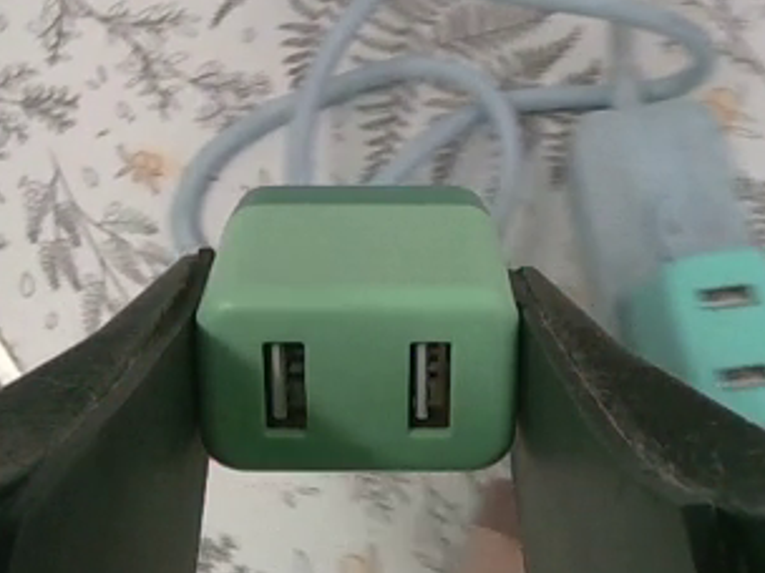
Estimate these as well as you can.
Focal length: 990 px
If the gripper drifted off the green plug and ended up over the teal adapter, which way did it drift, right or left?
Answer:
right
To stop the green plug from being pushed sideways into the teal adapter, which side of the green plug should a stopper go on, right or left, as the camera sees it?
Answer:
right
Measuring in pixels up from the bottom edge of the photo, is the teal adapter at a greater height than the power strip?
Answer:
no
